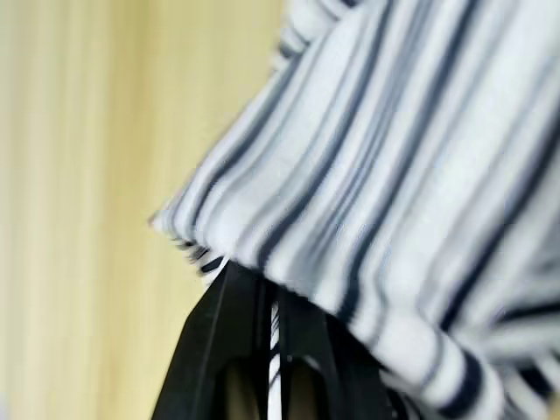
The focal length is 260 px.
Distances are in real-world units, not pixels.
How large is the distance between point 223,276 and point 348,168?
2.07 inches

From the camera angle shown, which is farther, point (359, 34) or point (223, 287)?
point (359, 34)

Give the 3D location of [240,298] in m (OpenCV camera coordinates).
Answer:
(-0.009, 0.017, 0.062)

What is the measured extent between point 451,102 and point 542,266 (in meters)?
0.048

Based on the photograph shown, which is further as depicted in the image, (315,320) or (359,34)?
(359,34)

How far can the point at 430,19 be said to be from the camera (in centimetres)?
7.5

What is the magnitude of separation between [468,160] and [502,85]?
0.065 ft

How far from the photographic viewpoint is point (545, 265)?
0.215ft

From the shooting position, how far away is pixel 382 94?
83 millimetres

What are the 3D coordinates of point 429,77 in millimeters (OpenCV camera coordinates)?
(42, -42, 75)

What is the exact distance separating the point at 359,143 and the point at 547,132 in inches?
1.80

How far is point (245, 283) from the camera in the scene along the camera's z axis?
0.211ft

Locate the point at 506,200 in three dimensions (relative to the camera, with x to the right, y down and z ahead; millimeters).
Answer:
(58, -6, 68)

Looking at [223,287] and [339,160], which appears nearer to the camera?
[223,287]

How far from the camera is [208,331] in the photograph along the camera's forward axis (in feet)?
0.185

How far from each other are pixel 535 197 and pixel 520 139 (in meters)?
0.015

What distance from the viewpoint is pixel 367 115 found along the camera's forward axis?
8.6 centimetres

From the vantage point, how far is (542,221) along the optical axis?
66mm

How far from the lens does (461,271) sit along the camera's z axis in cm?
7.3

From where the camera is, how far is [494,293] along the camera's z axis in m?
0.069

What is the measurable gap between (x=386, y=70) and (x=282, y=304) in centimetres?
7.7
